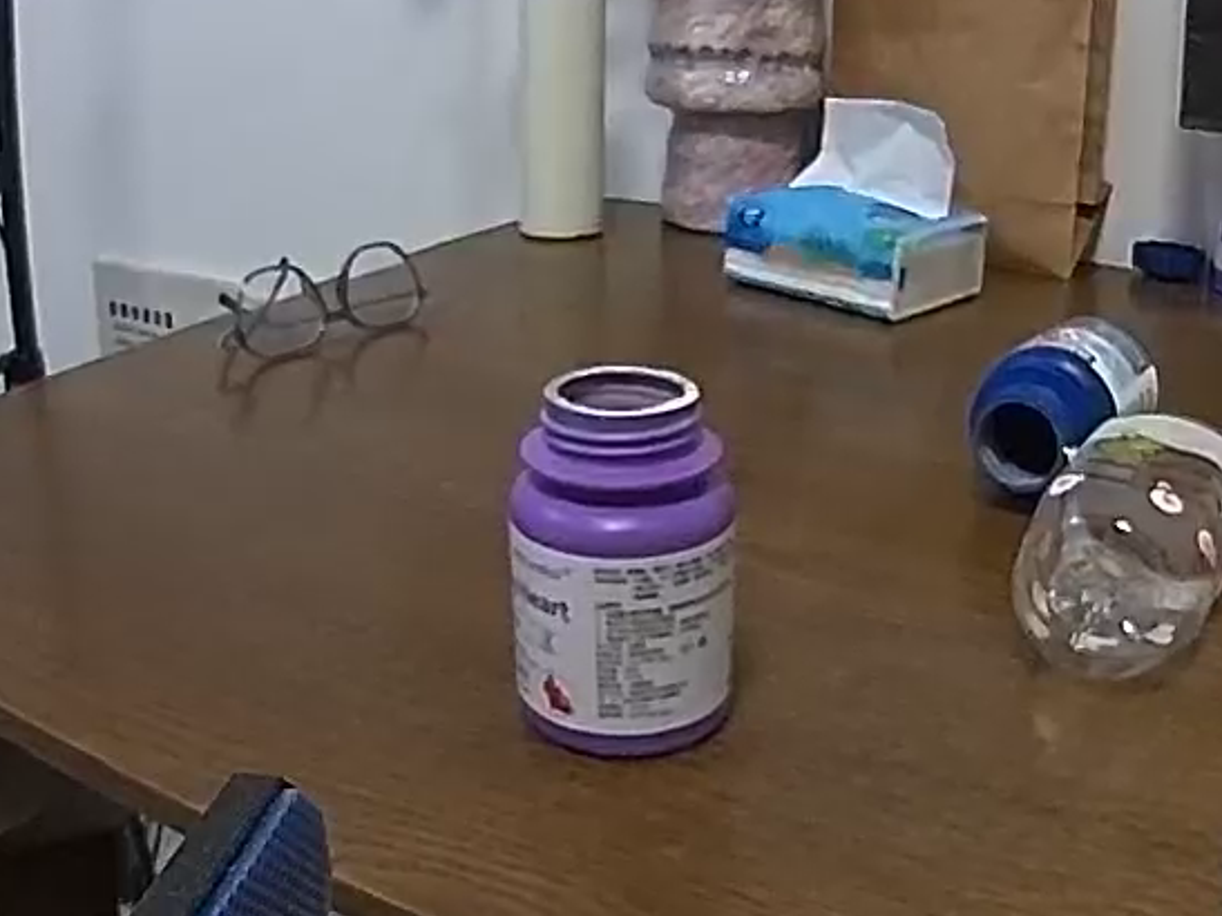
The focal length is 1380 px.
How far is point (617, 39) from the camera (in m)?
1.111
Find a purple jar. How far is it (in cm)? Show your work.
Location: (622, 514)
Edge pixels: (623, 367), (623, 754)
Apparent span = 754 - 367 = 387 px
Actual span: about 10.7 cm
Distance from the camera = focal length * actual span / apparent span = 1380 * 10.7 / 387 = 38.2 cm
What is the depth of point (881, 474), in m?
0.584
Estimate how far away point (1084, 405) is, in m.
0.530
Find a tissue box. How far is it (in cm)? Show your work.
Location: (807, 242)
Edge pixels: (724, 232), (984, 275)
Apparent span = sqrt((984 - 724)^2 + (275 - 232)^2) = 264 px
Actual span: about 16.4 cm
Distance from the camera = focal length * actual span / apparent span = 1380 * 16.4 / 264 = 85.7 cm
